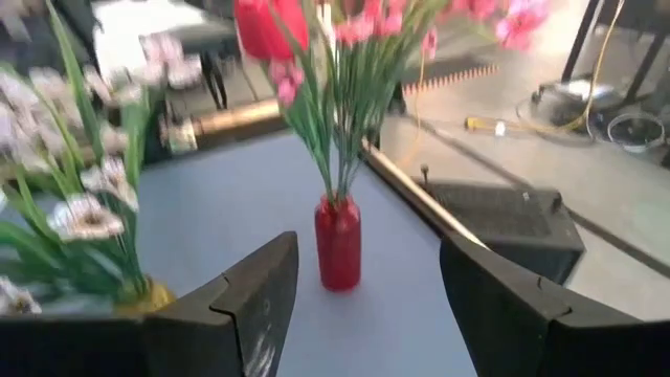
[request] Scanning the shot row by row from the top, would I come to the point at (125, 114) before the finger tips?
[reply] Yes.
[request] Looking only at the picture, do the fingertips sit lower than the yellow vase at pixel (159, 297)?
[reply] No.
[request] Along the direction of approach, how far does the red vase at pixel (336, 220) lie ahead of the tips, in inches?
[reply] 9in ahead.
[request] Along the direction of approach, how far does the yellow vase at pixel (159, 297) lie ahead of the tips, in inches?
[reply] 7in ahead.
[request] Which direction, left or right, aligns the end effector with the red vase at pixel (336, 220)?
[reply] left
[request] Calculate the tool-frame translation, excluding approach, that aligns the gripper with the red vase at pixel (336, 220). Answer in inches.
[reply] Shift 1in to the left and 4in down.
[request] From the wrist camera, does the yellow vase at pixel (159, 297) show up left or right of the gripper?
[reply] Left, as far as I can tell.
